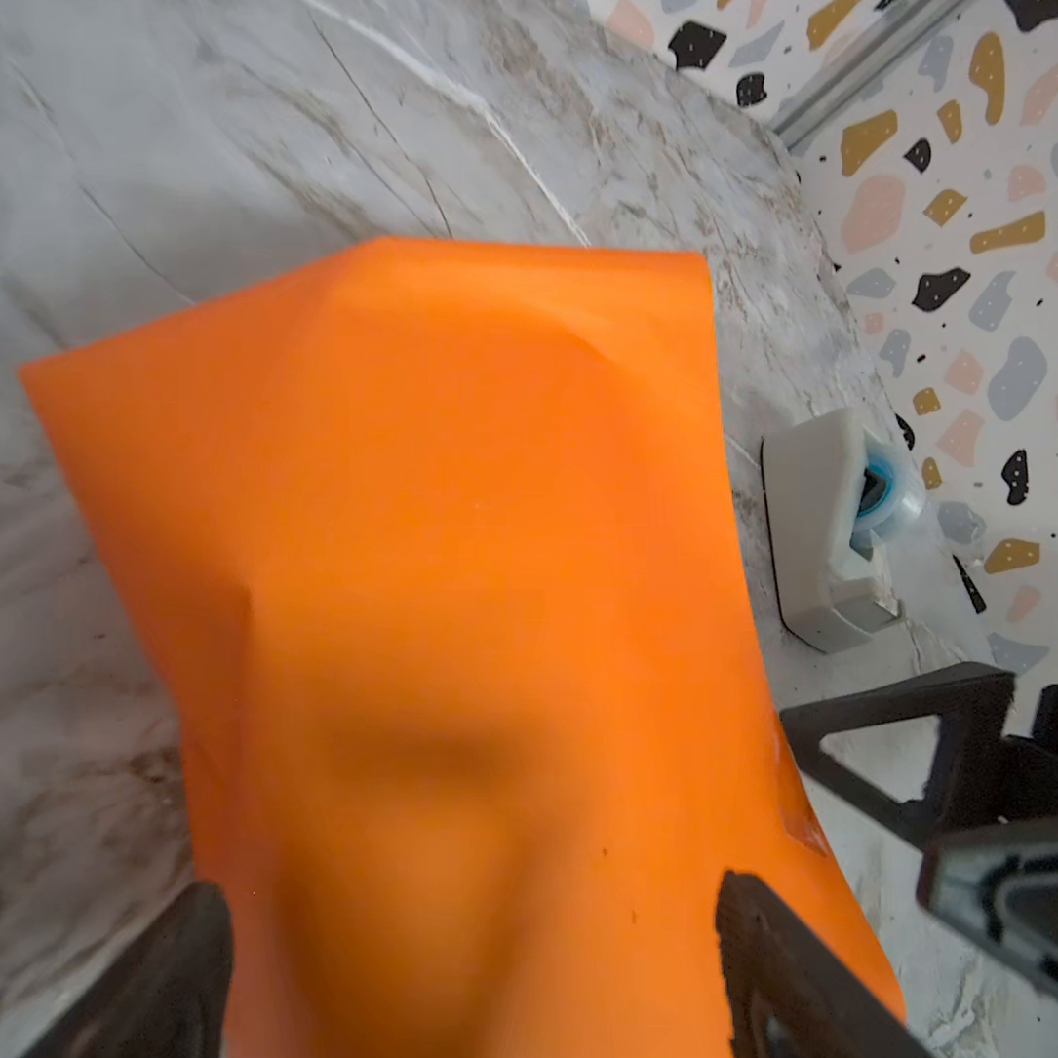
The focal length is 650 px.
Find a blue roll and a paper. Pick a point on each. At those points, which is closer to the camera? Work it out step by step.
Blue roll: at (893, 495), depth ≈ 32.9 cm
Paper: at (416, 541), depth ≈ 12.0 cm
Comparison: 12.0 < 32.9
Answer: paper
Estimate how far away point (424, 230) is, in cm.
26.6
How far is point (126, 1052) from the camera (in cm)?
6.8
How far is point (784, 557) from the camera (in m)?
0.347
